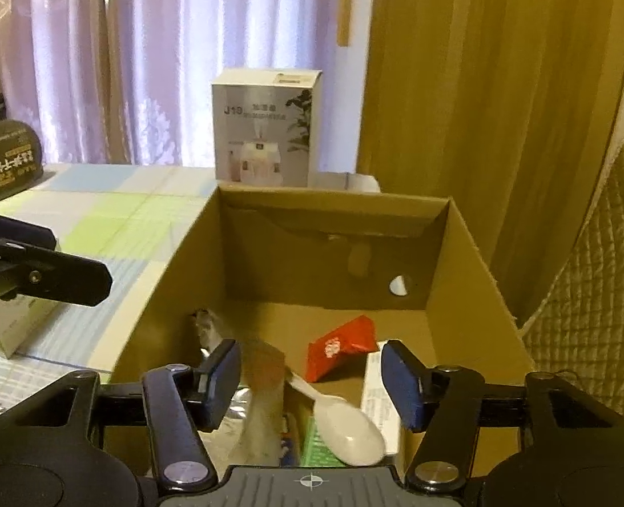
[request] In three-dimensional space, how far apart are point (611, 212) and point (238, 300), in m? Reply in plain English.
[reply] My estimate is 0.627 metres.
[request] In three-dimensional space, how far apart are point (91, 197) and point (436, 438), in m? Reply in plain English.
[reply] My estimate is 0.676 metres.
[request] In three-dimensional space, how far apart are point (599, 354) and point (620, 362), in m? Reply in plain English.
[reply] My estimate is 0.059 metres.
